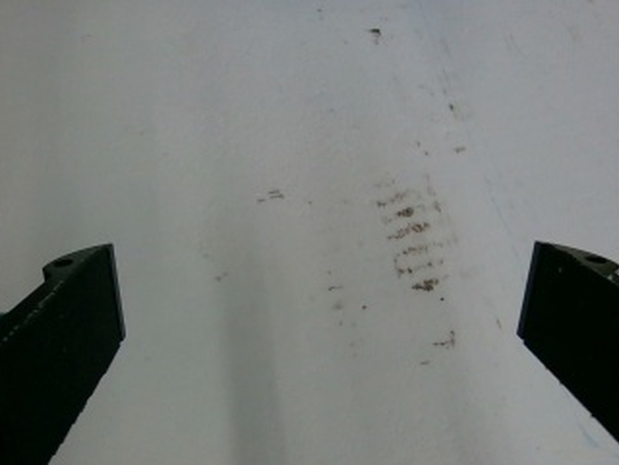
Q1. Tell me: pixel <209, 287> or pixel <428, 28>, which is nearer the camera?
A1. pixel <209, 287>

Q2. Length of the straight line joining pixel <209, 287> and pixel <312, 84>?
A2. ~5.9 inches

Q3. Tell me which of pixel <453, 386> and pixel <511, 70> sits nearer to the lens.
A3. pixel <453, 386>

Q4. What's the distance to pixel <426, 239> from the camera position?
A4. ~10.3 inches

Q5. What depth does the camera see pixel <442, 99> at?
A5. ~11.6 inches

